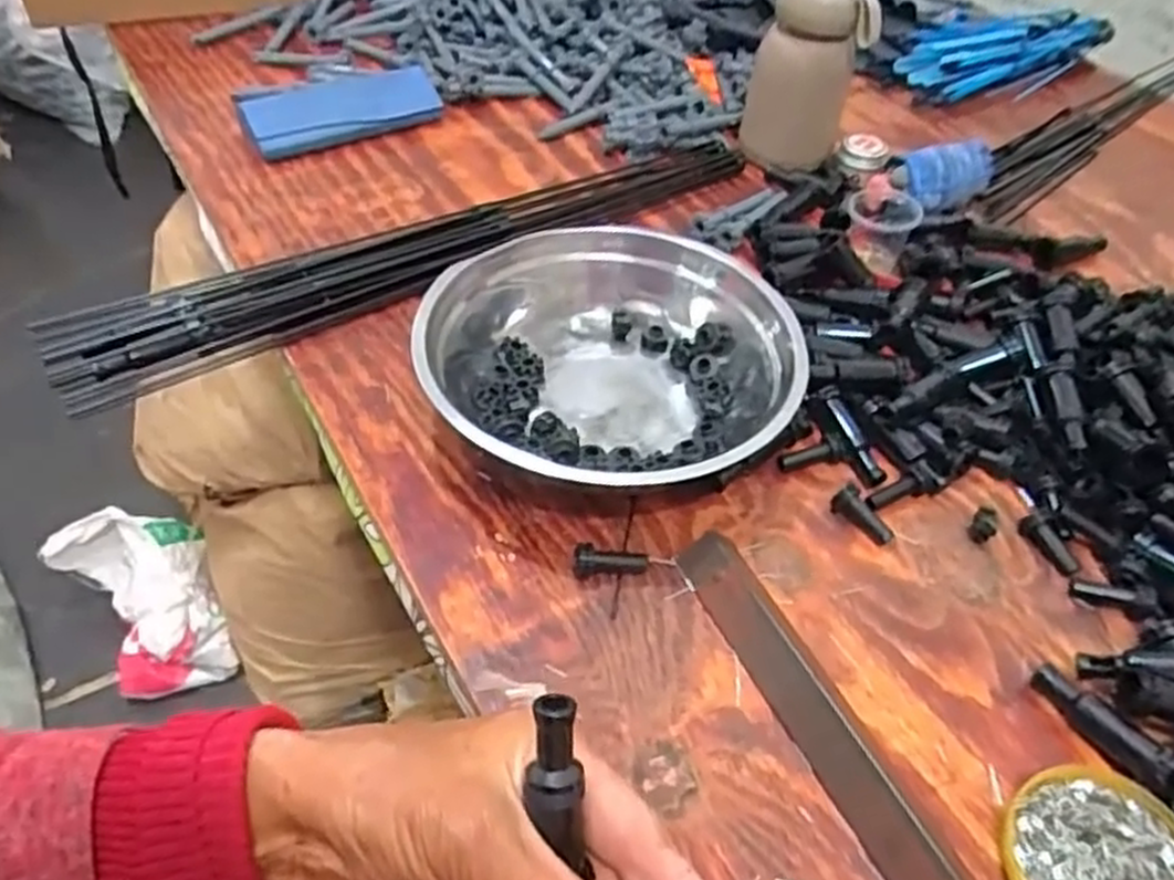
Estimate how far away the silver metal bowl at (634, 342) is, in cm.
52.2
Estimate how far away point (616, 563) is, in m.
0.453
